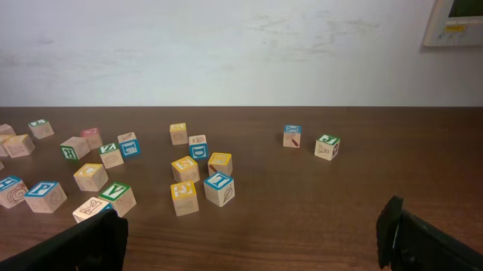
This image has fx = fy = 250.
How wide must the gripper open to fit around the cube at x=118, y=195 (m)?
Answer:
Around 0.040 meters across.
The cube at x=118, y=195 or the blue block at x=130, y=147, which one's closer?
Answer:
Looks like the cube.
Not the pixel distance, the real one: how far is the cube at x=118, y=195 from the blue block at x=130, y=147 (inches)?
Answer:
approx 5.7 inches
